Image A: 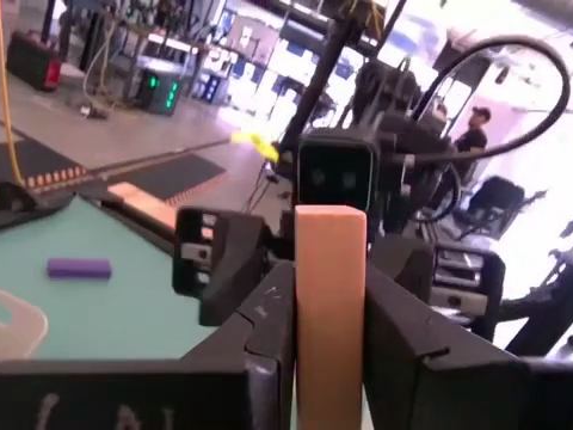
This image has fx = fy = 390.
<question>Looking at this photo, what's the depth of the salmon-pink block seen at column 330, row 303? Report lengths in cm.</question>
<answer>8.3 cm</answer>
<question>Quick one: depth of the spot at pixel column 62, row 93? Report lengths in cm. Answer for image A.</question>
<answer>357.1 cm</answer>
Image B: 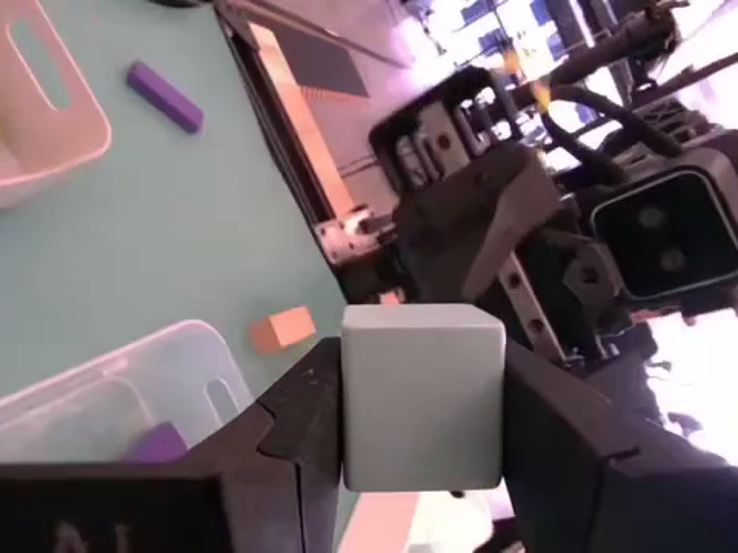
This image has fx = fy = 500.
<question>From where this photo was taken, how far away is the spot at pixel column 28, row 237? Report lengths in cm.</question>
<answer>30.8 cm</answer>
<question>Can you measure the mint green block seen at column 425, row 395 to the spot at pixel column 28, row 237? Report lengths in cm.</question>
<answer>31.4 cm</answer>
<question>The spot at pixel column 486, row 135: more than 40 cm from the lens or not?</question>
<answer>Nope</answer>
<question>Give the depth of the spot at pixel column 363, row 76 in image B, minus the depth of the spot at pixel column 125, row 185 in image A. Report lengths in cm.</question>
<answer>288.5 cm</answer>
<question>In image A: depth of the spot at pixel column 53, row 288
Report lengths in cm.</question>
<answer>46.2 cm</answer>
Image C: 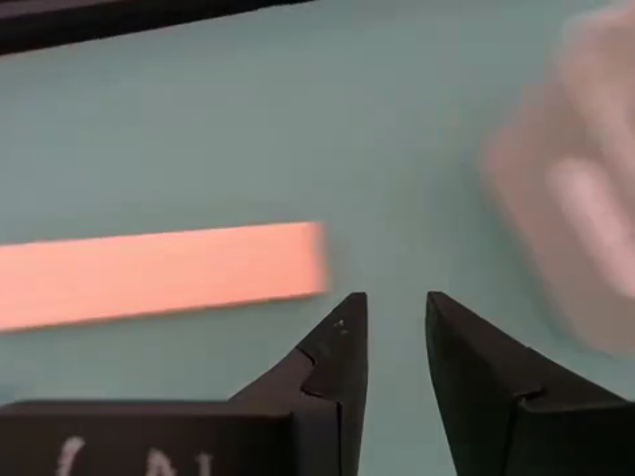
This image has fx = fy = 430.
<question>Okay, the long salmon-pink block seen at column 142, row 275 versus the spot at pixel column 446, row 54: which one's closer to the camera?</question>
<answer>The long salmon-pink block seen at column 142, row 275</answer>
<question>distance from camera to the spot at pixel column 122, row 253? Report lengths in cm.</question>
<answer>16.2 cm</answer>
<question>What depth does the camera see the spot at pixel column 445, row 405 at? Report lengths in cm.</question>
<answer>8.8 cm</answer>
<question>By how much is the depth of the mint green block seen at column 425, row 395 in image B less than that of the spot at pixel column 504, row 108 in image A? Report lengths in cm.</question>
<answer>383.1 cm</answer>
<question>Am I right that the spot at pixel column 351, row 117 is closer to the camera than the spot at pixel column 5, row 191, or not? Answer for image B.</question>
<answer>Nope</answer>
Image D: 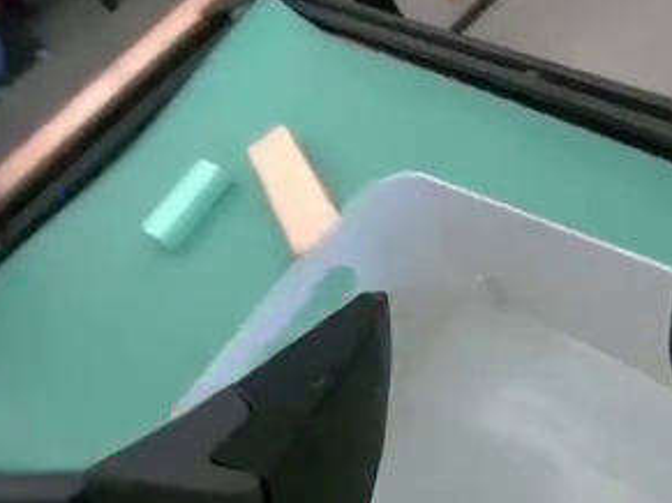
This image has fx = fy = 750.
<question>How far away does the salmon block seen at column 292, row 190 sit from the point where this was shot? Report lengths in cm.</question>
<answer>43.4 cm</answer>
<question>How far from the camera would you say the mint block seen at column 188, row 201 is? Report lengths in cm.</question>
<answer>48.7 cm</answer>
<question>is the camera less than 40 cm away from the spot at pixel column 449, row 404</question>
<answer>Yep</answer>
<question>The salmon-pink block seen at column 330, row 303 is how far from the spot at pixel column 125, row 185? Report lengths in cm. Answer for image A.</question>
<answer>77.3 cm</answer>
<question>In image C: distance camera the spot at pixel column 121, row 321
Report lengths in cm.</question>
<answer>16.8 cm</answer>
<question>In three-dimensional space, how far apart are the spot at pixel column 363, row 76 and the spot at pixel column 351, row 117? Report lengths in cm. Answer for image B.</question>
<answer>63.4 cm</answer>
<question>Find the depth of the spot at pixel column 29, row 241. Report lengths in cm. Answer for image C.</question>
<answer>17.0 cm</answer>
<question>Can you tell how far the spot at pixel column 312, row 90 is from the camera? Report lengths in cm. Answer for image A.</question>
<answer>105.6 cm</answer>
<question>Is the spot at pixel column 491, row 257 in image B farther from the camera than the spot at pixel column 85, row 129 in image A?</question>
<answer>Nope</answer>
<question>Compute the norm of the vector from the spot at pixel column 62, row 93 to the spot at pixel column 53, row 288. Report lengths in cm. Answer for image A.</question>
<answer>379.7 cm</answer>
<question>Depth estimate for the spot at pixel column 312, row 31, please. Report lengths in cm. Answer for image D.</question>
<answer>54.9 cm</answer>
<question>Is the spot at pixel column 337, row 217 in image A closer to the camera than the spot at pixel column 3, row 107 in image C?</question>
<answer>Yep</answer>
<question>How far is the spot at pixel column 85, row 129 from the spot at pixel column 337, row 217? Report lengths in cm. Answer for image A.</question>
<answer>359.9 cm</answer>
